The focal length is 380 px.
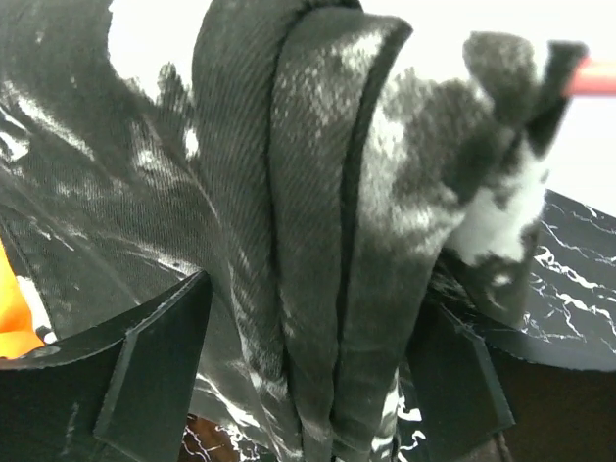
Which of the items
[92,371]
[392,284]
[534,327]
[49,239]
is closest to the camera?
[92,371]

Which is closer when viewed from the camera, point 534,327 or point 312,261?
point 312,261

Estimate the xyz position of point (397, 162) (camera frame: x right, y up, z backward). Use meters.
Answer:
(0.017, 0.013, -0.073)

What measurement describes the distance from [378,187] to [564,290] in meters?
0.518

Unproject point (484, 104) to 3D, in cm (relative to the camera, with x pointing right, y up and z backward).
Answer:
(3.1, 2.2, -6.6)

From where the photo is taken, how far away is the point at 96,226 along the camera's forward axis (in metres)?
0.140

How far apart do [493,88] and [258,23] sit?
0.044 metres

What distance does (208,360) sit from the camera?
0.170 m

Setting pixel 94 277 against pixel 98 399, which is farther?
pixel 94 277

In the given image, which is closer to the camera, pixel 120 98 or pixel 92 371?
pixel 92 371

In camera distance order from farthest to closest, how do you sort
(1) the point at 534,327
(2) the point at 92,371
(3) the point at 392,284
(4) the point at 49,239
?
(1) the point at 534,327, (4) the point at 49,239, (3) the point at 392,284, (2) the point at 92,371

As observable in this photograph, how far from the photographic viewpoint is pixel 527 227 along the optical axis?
8.4 centimetres

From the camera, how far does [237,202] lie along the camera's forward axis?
0.083 meters

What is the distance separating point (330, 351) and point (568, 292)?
49.8cm

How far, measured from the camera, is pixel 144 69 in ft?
0.272

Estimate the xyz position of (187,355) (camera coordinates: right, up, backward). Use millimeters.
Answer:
(-37, -39, -118)

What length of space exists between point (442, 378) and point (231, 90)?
0.293 ft

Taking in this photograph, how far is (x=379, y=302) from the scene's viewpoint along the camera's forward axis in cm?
9.0

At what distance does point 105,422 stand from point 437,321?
0.084m

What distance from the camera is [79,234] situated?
149mm

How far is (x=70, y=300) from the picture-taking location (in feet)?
0.608

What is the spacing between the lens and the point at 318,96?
0.229 feet

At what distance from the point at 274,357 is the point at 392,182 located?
6.5 cm
